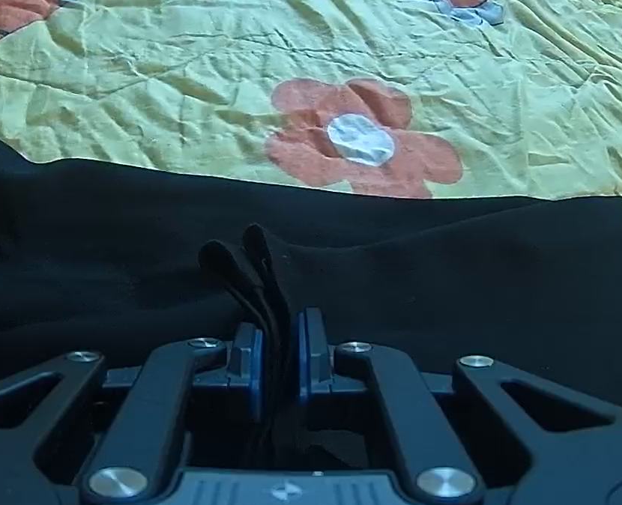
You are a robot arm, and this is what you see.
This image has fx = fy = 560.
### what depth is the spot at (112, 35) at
263 millimeters

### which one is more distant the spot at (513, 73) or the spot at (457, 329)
the spot at (513, 73)

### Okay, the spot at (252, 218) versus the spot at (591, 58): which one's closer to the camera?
the spot at (252, 218)

